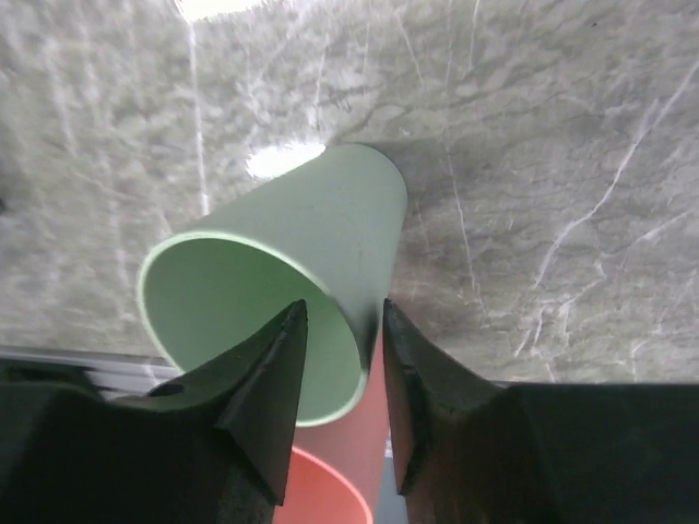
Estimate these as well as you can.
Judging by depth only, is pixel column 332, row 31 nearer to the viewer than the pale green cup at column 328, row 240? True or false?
false
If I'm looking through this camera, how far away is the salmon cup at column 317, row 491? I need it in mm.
~237 mm
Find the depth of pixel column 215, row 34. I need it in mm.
~225 mm
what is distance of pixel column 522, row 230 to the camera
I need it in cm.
~23.2 cm
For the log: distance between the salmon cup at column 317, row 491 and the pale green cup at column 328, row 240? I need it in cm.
~16.8 cm
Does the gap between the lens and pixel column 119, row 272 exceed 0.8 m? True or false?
false
